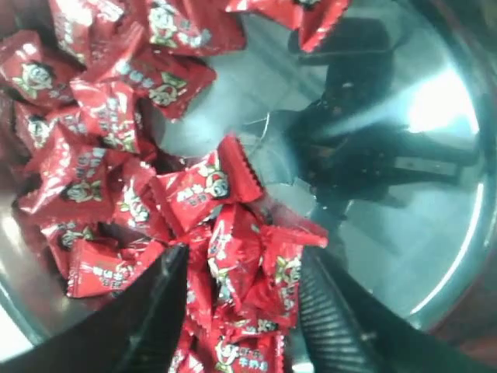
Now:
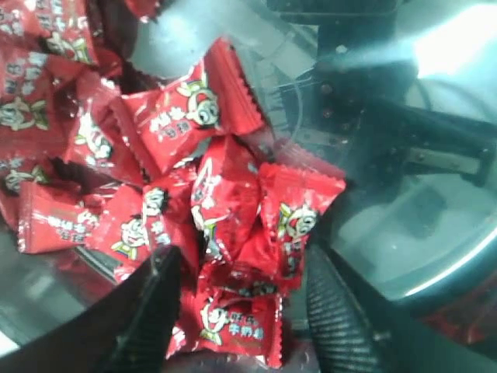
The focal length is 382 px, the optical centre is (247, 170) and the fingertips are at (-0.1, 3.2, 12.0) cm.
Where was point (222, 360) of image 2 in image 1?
out of view
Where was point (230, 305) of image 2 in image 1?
[239, 341]
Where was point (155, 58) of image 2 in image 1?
[181, 146]
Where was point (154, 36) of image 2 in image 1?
[180, 131]
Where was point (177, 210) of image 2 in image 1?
[195, 260]
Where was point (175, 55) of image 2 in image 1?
[195, 144]
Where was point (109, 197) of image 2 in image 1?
[142, 251]
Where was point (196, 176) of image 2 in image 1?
[211, 234]
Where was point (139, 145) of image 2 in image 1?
[168, 211]
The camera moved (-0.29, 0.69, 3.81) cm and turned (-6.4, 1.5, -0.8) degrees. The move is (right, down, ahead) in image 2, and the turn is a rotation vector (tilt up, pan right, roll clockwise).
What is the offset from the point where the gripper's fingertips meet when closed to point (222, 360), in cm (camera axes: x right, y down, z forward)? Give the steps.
Same point in image 1: out of view, so can't triangulate
Estimated depth: about 15.4 cm
Right of the camera = (x - centre x) * depth / focal length = (222 - 247) * 15.4 / 382 = -1.0 cm
Down from the camera = (y - centre y) * depth / focal length = (360 - 170) * 15.4 / 382 = 7.7 cm
Offset = (right, down, depth) - fingertips = (-1.0, 7.7, 15.4) - (-0.1, 3.2, 12.0) = (-0.9, 4.5, 3.4) cm
Is that point where the fingertips would close? no
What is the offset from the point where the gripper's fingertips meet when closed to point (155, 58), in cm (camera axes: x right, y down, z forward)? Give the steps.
Same point in image 1: (181, 146)
Lens distortion: small
Corrected for the turn = (181, 146) rotated by (6.4, -1.5, 0.8) degrees = (170, 101)
Disparity in y = 101 - 58 = 43 px
Pixels from centre = 101 - 170 = -69 px
Depth = (focal length * move down - pixels from centre * move ahead) / disparity = (382 * 0.69 - (-69) * 3.81) / 43 = (263.58 - (-262.89)) / 43 = 526.47 / 43 = 12.2 cm
Right of the camera = (x - centre x) * depth / focal length = (155 - 247) * 12.2 / 382 = -2.9 cm
Down from the camera = (y - centre y) * depth / focal length = (58 - 170) * 12.2 / 382 = -3.6 cm
Offset = (right, down, depth) - fingertips = (-2.9, -3.6, 12.2) - (-0.1, 3.2, 12.0) = (-2.8, -6.8, 0.2) cm
Is that point where the fingertips would close? no
